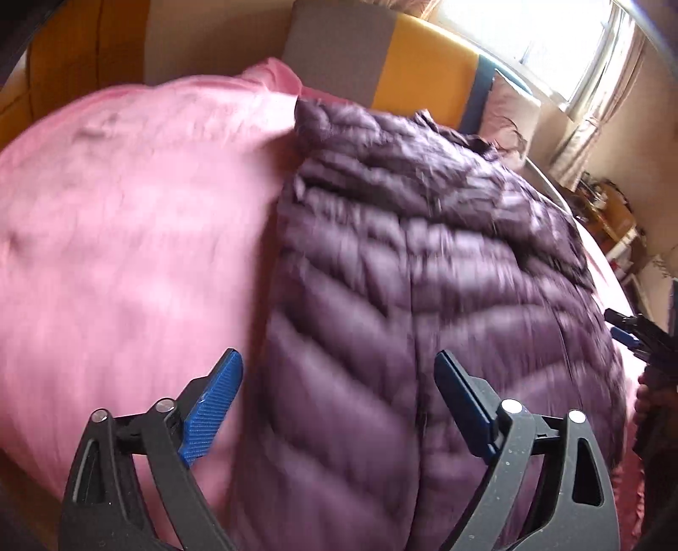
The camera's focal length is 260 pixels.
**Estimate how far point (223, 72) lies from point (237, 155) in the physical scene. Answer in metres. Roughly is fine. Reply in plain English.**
Going straight from point (237, 155) to point (223, 72) covers 1.09 metres.

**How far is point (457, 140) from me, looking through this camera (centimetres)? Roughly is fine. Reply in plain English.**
Along the camera's viewing axis, point (457, 140) is 39 centimetres out.

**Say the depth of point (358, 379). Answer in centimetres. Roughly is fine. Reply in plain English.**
Along the camera's viewing axis, point (358, 379) is 11 centimetres out.

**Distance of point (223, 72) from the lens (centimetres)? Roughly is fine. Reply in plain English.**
The estimated depth of point (223, 72) from the camera is 79 centimetres.

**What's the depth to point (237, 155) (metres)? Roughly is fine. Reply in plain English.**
The depth of point (237, 155) is 0.22 metres.

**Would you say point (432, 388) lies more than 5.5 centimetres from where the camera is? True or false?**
true

